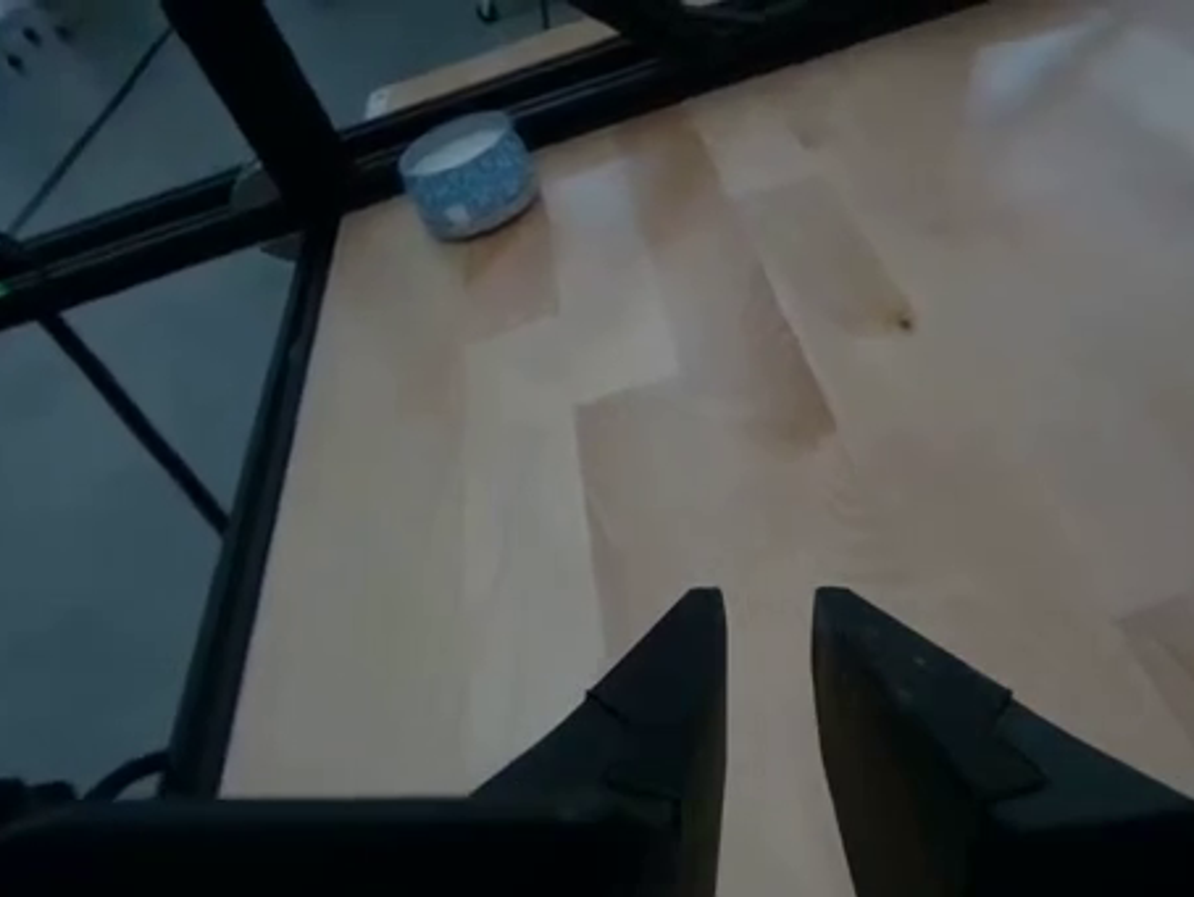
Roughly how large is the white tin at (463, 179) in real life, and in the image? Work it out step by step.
Actual size ≈ 6.2 cm
Edges: (414, 204), (527, 148)
Size in the image = √((527 − 414)² + (204 − 148)²) = 126 px
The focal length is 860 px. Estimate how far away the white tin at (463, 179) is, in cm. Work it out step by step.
Distance from the camera = focal length × actual size ÷ size in the image = 860 × 6.2 ÷ 126 = 42.3 cm
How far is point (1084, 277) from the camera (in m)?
0.30
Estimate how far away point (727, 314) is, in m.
0.34
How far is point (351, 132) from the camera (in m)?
0.50
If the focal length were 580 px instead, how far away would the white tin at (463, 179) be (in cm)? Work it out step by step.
Distance from the camera = focal length × actual size ÷ size in the image = 580 × 6.2 ÷ 126 = 28.5 cm
